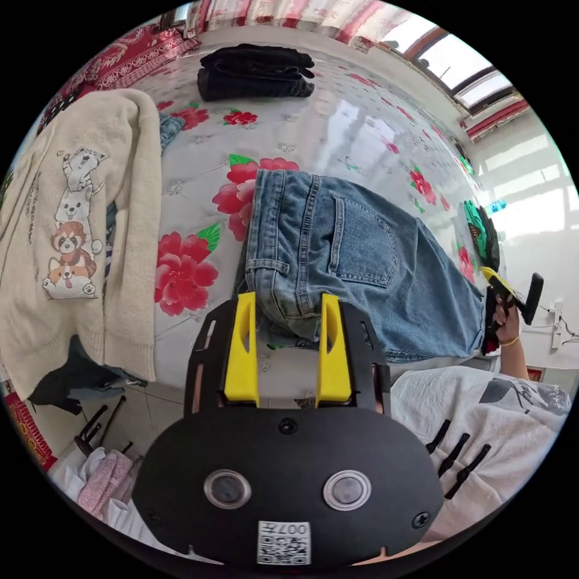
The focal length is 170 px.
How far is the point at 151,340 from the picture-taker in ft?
0.622

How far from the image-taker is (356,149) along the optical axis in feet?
1.069

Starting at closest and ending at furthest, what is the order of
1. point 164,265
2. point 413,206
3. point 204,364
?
point 204,364 < point 164,265 < point 413,206

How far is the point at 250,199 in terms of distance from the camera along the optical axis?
0.250 metres

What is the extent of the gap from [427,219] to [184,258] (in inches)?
23.82

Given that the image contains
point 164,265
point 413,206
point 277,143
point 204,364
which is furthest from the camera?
point 413,206

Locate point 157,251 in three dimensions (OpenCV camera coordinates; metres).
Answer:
(-0.202, -0.065, 0.204)

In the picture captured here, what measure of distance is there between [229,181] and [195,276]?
0.565 feet

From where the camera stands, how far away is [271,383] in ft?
0.792

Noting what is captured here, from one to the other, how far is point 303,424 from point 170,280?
10.19 inches

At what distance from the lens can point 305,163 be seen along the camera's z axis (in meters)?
0.283

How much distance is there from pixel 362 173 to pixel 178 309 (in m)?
0.463

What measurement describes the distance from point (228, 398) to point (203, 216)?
10.43 inches

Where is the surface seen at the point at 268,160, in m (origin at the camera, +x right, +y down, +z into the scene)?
(-0.044, -0.256, 0.265)

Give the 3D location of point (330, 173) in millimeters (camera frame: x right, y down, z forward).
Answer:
(83, -251, 294)

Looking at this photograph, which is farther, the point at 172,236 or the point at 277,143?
the point at 277,143

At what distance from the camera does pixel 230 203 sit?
0.243 m

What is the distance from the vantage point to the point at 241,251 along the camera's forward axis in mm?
242

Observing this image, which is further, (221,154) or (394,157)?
(394,157)

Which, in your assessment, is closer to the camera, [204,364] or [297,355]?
[204,364]

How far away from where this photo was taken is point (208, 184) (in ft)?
0.775

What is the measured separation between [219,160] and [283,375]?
0.397 meters

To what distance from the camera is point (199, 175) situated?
23.3 centimetres
